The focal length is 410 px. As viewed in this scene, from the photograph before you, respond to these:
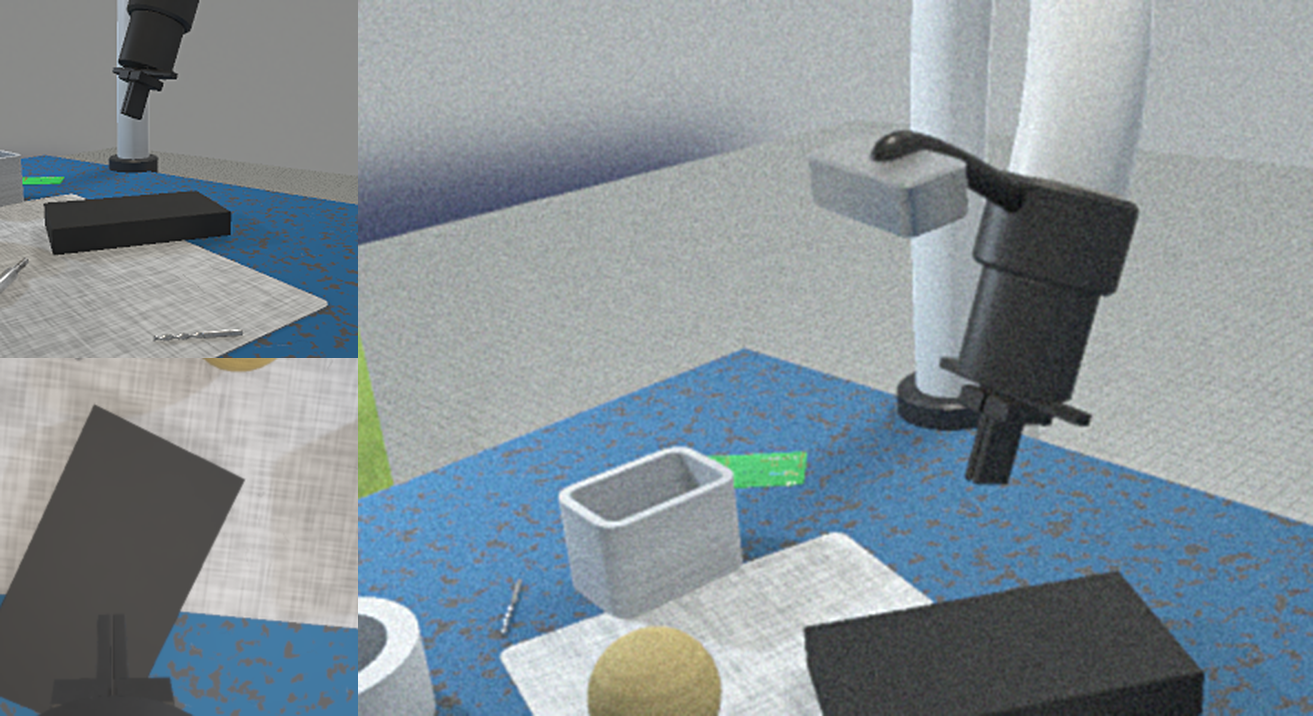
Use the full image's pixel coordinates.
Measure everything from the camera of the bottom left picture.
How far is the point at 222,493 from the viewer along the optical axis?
255mm

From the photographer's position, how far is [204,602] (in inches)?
11.44

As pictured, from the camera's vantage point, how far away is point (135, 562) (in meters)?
0.250

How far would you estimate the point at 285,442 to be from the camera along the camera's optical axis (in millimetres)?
287

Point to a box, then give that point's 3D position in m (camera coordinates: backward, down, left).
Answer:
(105, 559), at (-0.245, 0.013, 0.046)
